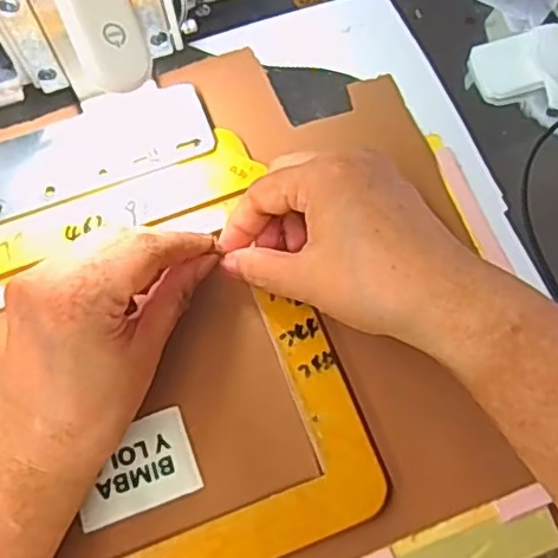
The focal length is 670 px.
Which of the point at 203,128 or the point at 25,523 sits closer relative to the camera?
the point at 25,523

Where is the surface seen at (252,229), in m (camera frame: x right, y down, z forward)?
(-0.013, -0.025, 0.333)

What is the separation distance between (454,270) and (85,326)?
15.3 centimetres

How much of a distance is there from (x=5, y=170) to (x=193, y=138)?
10.7cm

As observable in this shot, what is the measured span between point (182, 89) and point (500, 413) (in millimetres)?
249

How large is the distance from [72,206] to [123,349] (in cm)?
11.0

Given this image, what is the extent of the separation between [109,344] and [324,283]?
3.76 inches

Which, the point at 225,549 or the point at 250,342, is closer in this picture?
the point at 225,549

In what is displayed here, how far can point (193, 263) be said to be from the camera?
1.070ft

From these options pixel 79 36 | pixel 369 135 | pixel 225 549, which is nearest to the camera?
pixel 79 36

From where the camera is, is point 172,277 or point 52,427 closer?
point 52,427

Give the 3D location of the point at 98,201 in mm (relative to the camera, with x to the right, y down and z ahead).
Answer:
(-99, -43, 367)

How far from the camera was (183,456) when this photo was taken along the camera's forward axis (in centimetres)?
32.9

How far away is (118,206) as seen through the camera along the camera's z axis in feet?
1.200

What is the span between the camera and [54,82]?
367 millimetres

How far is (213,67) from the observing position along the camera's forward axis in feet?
1.343

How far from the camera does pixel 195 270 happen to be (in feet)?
1.074

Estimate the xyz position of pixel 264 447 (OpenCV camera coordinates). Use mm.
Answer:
(-7, 80, 326)

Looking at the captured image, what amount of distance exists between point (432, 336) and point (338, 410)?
73 millimetres

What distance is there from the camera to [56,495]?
11.15 inches

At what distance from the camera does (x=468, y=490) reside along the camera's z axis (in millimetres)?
319

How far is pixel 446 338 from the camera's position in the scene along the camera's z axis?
0.275m

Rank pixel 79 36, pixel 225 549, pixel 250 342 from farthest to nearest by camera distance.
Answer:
pixel 250 342
pixel 225 549
pixel 79 36
